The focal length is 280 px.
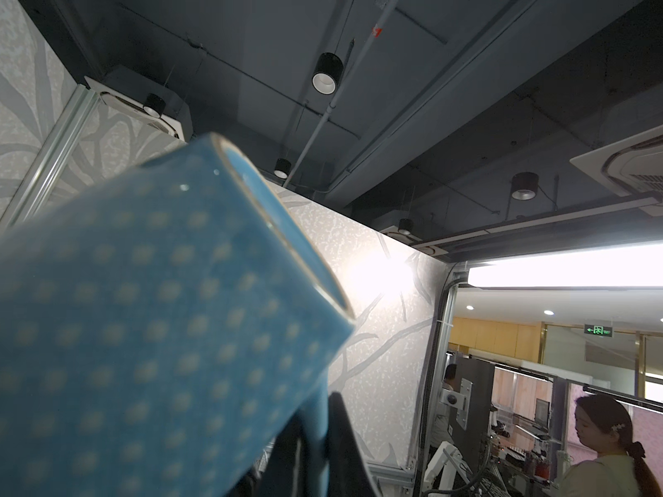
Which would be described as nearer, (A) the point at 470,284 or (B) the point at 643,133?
(A) the point at 470,284

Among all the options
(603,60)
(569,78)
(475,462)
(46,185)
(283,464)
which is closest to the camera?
(283,464)

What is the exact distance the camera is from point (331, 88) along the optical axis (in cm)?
174.6

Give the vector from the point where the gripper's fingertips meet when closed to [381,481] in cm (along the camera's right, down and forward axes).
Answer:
(13.0, 50.6, 63.0)

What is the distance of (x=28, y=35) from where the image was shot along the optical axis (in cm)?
41.8

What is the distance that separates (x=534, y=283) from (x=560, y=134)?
272.3 centimetres

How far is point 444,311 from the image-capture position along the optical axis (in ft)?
2.791

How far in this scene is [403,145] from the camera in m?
2.686

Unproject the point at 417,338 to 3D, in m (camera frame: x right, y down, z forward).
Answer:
(0.249, 0.246, 0.836)

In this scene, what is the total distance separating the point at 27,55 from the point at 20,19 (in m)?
0.050

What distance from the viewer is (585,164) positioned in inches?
74.16

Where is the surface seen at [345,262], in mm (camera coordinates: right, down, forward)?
(37, 37, 776)

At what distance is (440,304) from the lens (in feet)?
2.860

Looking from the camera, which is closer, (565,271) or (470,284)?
(565,271)

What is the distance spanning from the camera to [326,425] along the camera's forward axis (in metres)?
0.073

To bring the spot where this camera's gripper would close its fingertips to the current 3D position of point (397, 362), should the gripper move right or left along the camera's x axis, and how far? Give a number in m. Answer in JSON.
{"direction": "right", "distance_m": 0.190}

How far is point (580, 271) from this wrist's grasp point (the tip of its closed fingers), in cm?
69.3

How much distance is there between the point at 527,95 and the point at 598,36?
19.62 inches

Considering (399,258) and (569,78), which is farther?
(569,78)

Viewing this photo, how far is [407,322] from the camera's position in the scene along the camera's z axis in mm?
830

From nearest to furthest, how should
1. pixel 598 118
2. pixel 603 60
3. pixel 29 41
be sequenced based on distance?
pixel 29 41
pixel 603 60
pixel 598 118

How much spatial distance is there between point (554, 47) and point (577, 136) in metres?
1.266

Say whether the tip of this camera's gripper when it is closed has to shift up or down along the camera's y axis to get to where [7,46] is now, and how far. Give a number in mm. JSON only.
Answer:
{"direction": "up", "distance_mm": 336}

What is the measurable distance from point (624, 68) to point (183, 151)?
3.049 meters

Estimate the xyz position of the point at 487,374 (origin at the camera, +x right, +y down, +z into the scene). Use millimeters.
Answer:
(379, 289, 707)

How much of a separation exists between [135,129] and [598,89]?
3028mm

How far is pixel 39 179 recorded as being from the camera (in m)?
0.519
